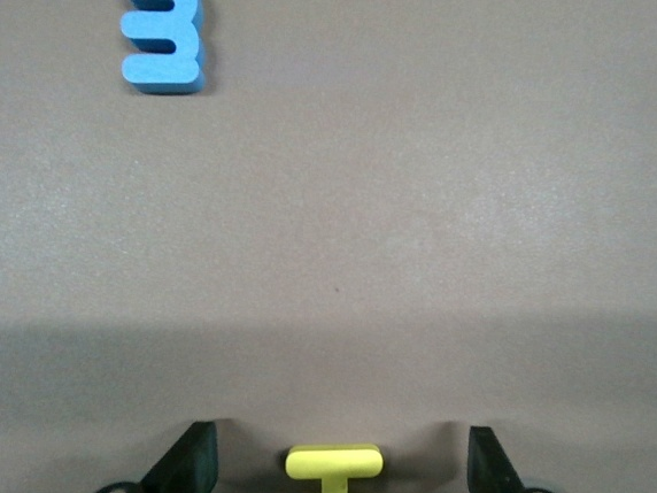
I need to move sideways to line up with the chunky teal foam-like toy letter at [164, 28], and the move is 5.5 cm to the left.
